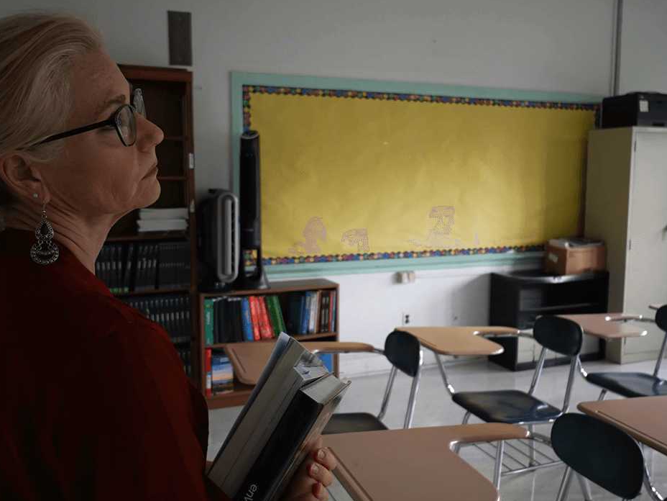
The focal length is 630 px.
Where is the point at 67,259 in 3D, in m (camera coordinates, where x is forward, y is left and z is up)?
(0.77, 0.31, -0.01)

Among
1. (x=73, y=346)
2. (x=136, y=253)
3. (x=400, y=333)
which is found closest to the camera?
(x=73, y=346)

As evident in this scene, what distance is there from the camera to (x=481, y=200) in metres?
5.19

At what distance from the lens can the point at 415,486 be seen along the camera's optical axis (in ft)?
5.59

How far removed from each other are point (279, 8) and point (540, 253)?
9.75 feet

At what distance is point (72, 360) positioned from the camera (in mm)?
646

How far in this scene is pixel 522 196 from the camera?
531cm

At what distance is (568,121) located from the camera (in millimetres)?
5360

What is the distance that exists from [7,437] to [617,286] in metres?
5.22

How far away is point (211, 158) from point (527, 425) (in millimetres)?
2745

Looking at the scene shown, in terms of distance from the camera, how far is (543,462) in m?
3.33

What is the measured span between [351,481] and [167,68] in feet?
10.5

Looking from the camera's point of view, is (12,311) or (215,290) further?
(215,290)

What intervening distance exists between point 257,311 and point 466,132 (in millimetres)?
2232

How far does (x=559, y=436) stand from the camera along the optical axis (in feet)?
6.73

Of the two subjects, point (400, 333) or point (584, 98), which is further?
point (584, 98)

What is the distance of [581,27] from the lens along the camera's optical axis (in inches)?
209

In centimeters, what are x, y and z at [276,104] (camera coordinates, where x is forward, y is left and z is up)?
(455, 40, 105)

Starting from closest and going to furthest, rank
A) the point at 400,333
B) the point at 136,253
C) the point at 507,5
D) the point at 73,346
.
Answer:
the point at 73,346 → the point at 400,333 → the point at 136,253 → the point at 507,5

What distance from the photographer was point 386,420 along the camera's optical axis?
13.0 feet

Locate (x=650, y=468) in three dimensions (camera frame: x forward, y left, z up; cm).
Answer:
(325, -171, -118)

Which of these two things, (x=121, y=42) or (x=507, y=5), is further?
(x=507, y=5)

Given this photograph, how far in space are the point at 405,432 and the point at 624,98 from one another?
13.7 ft
